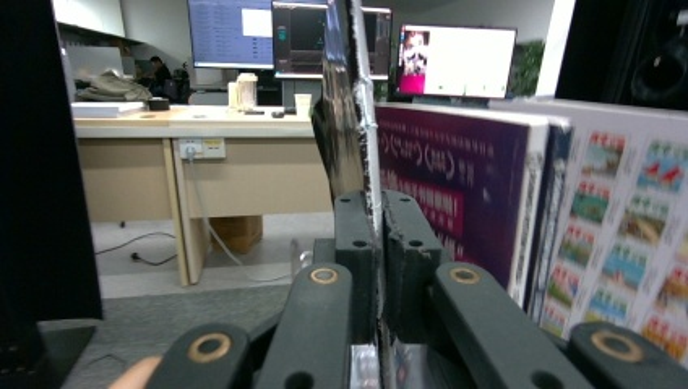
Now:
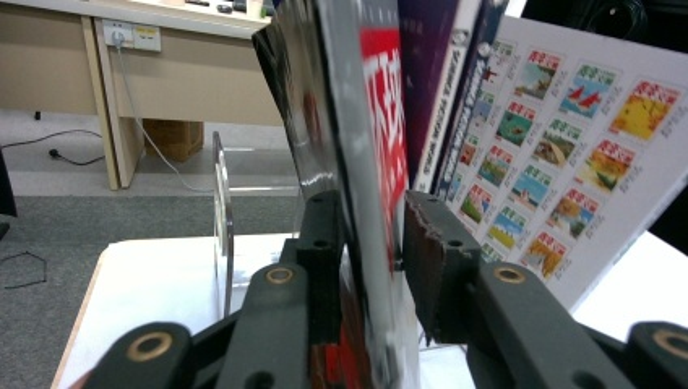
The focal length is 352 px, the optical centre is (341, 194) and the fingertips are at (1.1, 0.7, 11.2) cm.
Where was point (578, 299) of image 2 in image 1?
out of view
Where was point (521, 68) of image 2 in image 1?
[584, 150]
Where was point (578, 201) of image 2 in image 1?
[686, 281]
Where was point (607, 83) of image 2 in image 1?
[686, 157]
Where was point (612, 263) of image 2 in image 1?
out of view
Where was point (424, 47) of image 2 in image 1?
[498, 168]
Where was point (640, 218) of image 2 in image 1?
out of view
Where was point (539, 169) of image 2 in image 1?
[629, 248]
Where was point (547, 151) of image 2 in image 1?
[634, 229]
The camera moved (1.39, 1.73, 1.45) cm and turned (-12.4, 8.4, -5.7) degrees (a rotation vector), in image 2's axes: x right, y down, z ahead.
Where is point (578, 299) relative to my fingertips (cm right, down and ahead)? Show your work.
Same point in image 1: out of view, so can't triangulate
Depth by eye: about 23.5 cm
Right of the camera: about 16.0 cm
Down from the camera: about 7.1 cm
From the fingertips = (right, down, depth) - fingertips = (16.0, 7.1, 23.5) - (1.1, 0.7, 11.2) = (14.9, 6.4, 12.3) cm
Is that point where the fingertips would close? no
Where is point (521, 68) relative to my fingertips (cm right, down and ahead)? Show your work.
Same point in image 1: (584, 150)
Lens distortion: small
Corrected for the turn = (584, 150) rotated by (12.4, -8.4, 5.7) degrees = (529, 98)
Disparity in y = 98 - 68 = 30 px
Pixels from centre = 98 - 194 = -96 px
Depth = (focal length * move down - pixels from centre * move ahead) / disparity = (352 * 1.73 - (-96) * 1.45) / 30 = (608.96 - (-139.2)) / 30 = 748.16 / 30 = 24.9 cm
Right of the camera: about 12.9 cm
Down from the camera: about -9.0 cm
From the fingertips = (right, down, depth) - fingertips = (12.9, -9.0, 24.9) - (1.1, 0.7, 11.2) = (11.8, -9.7, 13.7) cm
Is that point where the fingertips would close? no
